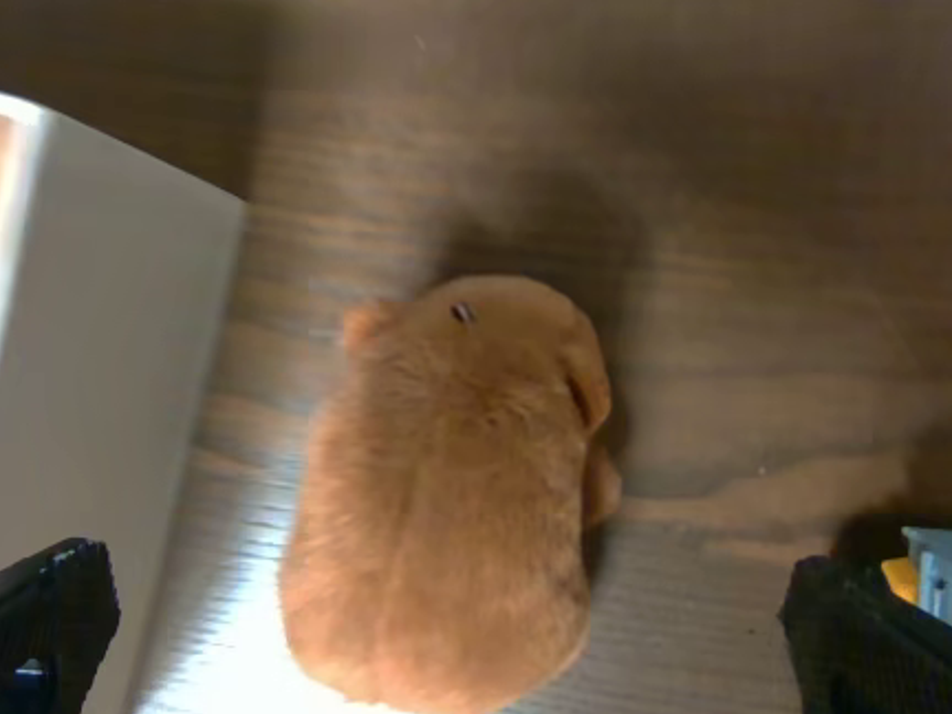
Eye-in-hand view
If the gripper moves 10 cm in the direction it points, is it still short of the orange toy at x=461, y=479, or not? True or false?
false
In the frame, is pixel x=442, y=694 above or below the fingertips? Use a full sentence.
In the frame, pixel x=442, y=694 is below the fingertips.
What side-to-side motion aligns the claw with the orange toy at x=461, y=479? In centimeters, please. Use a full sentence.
Laterally, the orange toy at x=461, y=479 lies away from the gripper tips by 0.4 cm to the right.
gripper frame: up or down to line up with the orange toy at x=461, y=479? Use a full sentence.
In gripper coordinates, the vertical direction toward the orange toy at x=461, y=479 is down.
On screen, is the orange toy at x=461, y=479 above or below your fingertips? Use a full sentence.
In the picture, the orange toy at x=461, y=479 is above the fingertips.
